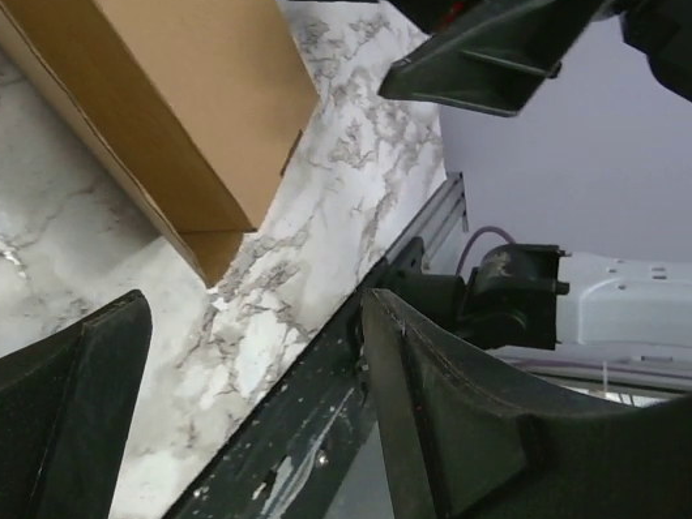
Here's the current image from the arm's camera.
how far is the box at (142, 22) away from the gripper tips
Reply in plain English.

Right now, the box at (142, 22) is 94 mm from the gripper tips.

